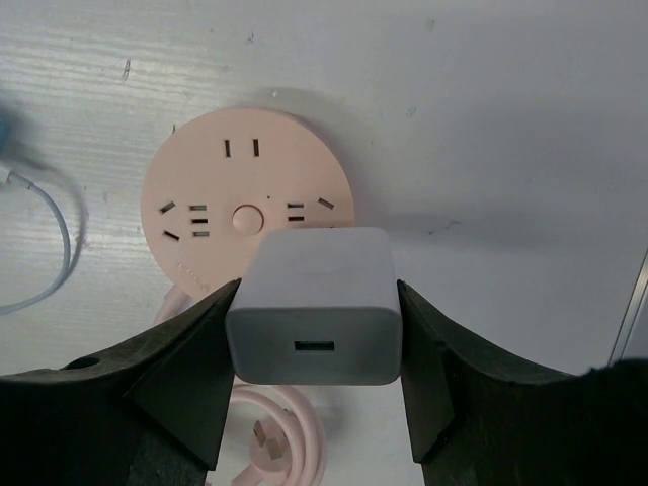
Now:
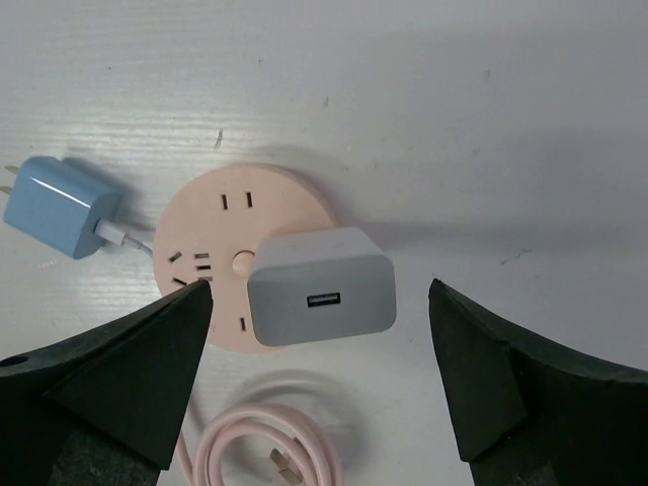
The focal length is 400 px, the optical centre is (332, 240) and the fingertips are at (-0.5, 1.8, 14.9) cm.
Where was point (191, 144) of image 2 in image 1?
[94, 72]
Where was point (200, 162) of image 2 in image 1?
[107, 95]
